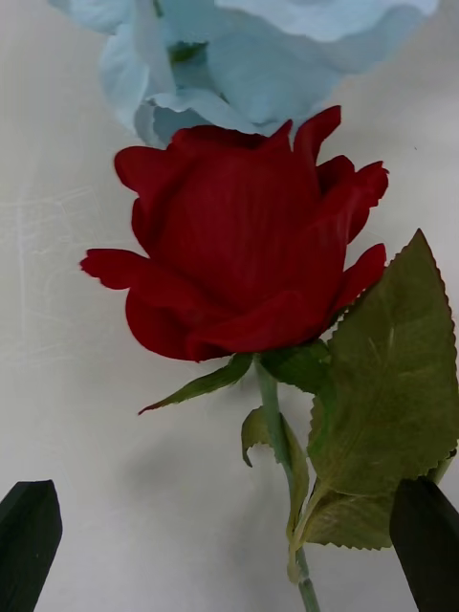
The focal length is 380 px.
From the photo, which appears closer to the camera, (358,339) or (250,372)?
(358,339)

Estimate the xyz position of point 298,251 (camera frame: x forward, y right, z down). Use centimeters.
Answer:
(9.0, 1.7, -1.3)

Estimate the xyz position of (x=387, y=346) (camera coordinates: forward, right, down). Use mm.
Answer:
(96, 41, 10)

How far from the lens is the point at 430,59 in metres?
0.15

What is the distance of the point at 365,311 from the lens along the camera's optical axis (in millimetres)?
98

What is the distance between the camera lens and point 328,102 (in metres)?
0.15

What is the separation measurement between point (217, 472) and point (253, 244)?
10.1cm

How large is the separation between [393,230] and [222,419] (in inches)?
4.09

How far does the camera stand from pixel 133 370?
14.6 cm

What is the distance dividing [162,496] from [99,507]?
0.02 meters

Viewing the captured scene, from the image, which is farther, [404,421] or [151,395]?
[151,395]

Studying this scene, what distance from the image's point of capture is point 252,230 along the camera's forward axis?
88mm

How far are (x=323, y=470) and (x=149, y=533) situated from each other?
0.08 metres

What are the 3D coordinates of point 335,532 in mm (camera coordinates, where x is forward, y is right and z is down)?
(113, 33, 69)

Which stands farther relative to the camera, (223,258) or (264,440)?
(264,440)

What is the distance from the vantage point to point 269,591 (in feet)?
0.49

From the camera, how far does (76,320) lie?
144 millimetres

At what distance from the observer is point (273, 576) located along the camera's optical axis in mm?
150

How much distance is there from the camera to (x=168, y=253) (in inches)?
3.79

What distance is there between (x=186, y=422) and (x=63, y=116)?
12.9 cm

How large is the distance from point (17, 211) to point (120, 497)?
0.386 feet
